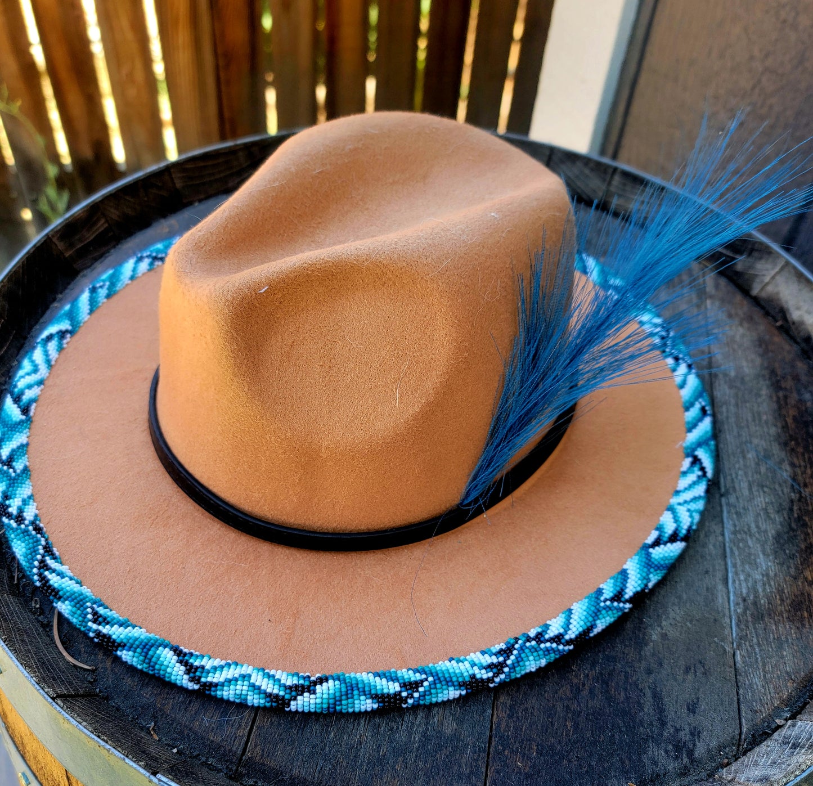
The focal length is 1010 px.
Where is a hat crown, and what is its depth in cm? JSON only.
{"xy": [350, 321], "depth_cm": 40.3}
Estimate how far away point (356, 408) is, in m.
0.399
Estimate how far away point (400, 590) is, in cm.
42.2
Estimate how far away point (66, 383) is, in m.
0.486
